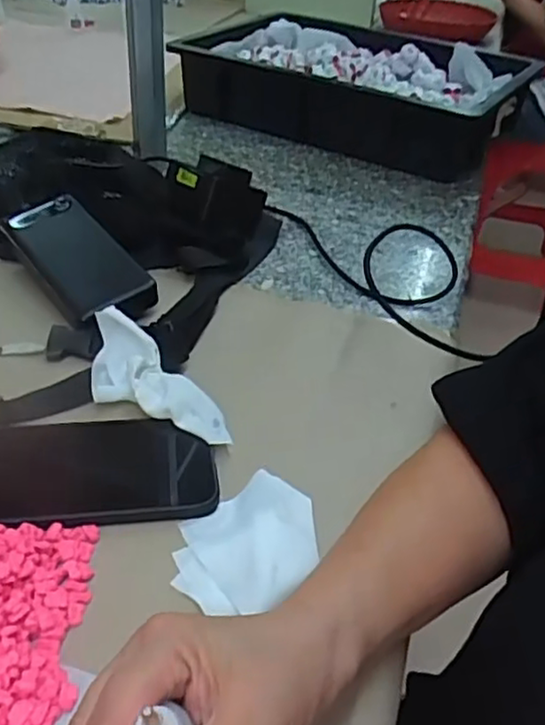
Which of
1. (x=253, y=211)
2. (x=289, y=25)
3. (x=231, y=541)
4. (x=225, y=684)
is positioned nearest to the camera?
(x=225, y=684)

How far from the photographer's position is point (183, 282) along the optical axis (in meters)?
0.605

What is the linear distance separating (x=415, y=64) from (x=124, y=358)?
2.568 feet

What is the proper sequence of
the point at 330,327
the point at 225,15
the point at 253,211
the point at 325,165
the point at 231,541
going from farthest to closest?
the point at 225,15 → the point at 325,165 → the point at 253,211 → the point at 330,327 → the point at 231,541

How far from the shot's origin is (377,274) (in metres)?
0.647

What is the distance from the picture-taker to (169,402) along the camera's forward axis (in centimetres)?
43.5

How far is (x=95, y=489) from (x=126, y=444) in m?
0.037

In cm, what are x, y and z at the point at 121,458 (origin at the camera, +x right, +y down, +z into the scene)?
(-10.1, 6.4, 44.6)

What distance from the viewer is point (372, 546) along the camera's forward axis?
322mm

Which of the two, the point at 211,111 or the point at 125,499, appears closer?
the point at 125,499

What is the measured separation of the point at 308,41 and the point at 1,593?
1008 mm

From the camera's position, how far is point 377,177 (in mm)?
859

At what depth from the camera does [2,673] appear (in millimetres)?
298

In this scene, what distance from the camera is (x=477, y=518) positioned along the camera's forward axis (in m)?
0.339

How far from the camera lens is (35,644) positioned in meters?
0.319

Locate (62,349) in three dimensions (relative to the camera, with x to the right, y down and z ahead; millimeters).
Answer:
(-161, -10, 506)

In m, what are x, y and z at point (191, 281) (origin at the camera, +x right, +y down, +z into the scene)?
(-0.073, -0.073, 0.604)

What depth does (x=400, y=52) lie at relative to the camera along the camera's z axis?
1.018m

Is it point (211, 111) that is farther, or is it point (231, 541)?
point (211, 111)

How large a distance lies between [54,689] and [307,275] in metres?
0.425

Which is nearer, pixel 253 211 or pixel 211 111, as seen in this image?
pixel 253 211

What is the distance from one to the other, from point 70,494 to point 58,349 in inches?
4.73

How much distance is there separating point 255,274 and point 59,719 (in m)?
0.417
